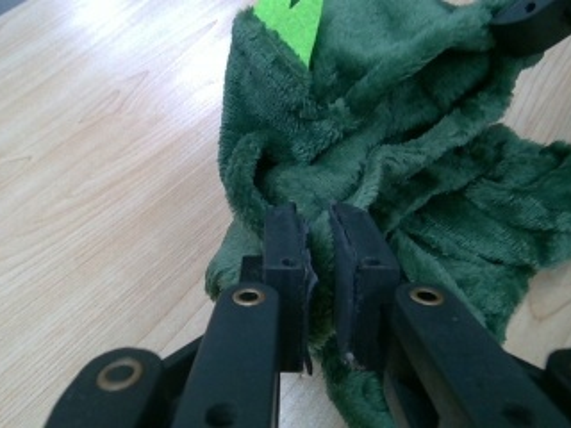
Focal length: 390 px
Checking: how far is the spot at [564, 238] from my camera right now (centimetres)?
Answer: 16.1 cm
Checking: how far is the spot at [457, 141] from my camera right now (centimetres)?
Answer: 14.0 cm
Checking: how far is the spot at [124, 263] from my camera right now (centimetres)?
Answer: 19.8 cm
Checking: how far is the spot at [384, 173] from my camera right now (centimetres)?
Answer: 11.5 cm
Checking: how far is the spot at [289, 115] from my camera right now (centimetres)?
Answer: 10.7 cm
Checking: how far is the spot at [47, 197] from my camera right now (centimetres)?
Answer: 22.6 cm
